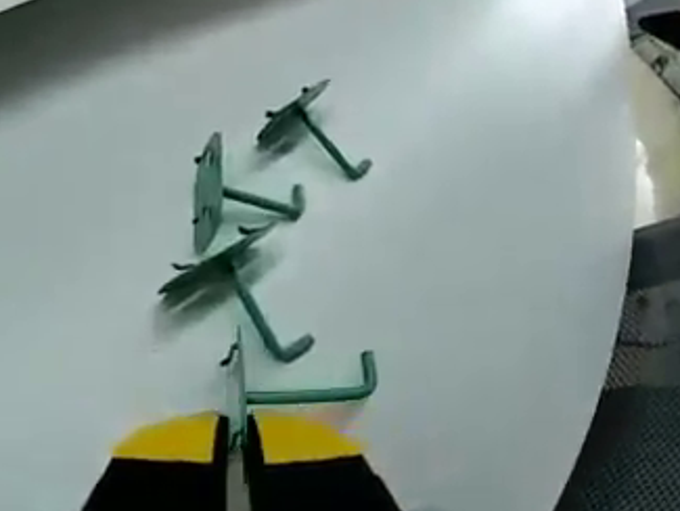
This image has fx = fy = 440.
Q: distance from camera to the spot at pixel <220, 101>? Give it in inches.
A: That's 7.3 inches.
Q: How far into the scene is the spot at pixel <400, 417>, counting from the camera? Give it in inches.
A: About 5.8 inches.
Q: How far does the spot at pixel <120, 241> lie from the point of view of this shot? Give it in inches.
A: That's 5.4 inches.
Q: Estimate depth: the spot at pixel <101, 3>. Give it in inches.
A: Close to 7.6 inches.
Q: What's the distance to the spot at pixel <584, 407> from the camera position? Give it in inches.
A: Depth: 7.2 inches.
